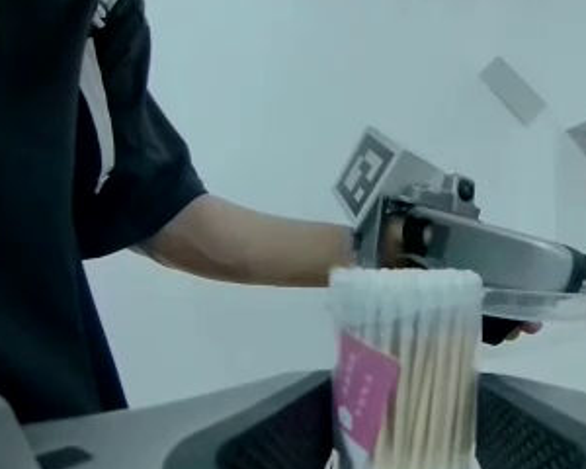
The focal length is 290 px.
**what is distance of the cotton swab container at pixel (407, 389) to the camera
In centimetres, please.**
roughly 6.9 cm

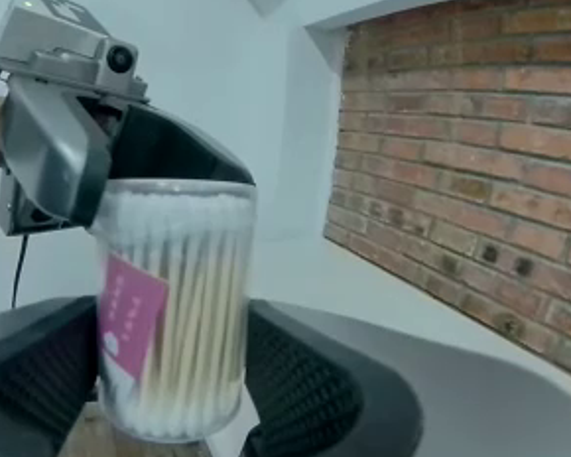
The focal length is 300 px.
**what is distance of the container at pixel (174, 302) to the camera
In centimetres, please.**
roughly 7.4 cm

